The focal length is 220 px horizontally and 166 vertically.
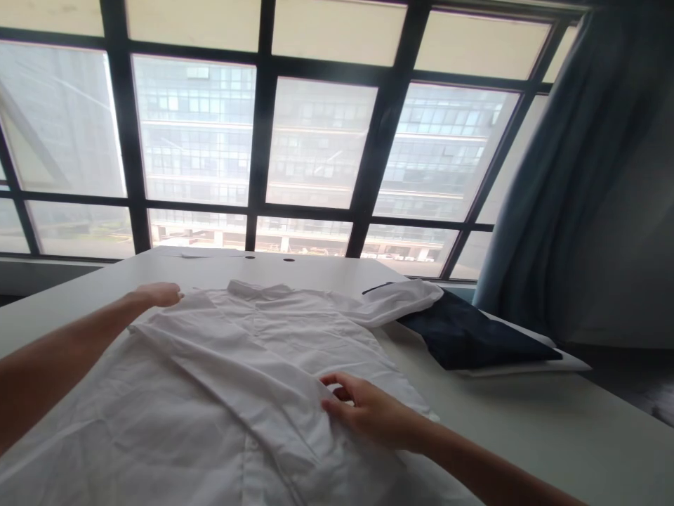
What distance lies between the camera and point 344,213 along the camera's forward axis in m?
1.741

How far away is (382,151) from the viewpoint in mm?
1675

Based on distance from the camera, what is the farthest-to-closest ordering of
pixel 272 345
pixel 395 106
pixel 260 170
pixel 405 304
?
1. pixel 395 106
2. pixel 260 170
3. pixel 405 304
4. pixel 272 345

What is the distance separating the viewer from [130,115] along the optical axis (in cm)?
105.1

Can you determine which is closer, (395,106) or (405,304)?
(405,304)

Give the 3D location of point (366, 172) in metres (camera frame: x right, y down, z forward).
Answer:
(0.184, -0.748, 1.685)

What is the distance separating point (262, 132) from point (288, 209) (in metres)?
0.661

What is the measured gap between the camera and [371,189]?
1736 millimetres

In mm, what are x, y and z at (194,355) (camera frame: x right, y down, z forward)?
(-236, 231, 327)

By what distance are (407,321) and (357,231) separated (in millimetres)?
1322

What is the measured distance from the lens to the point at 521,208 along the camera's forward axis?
75.43 inches

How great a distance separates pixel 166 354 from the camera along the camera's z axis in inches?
12.41

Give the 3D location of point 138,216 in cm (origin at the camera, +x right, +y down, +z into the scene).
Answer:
(-141.8, -35.8, 132.9)

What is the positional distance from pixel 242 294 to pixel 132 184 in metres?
1.448

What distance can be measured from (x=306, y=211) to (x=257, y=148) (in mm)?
623

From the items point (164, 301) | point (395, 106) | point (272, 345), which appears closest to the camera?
point (164, 301)

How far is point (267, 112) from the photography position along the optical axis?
135.7 cm

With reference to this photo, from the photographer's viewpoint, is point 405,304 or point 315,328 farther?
point 405,304

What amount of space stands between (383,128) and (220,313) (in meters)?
1.811

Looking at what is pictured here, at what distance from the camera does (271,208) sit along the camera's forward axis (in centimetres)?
155.4

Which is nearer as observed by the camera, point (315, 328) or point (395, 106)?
point (315, 328)

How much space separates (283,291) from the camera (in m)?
0.665

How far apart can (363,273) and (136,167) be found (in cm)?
165.0
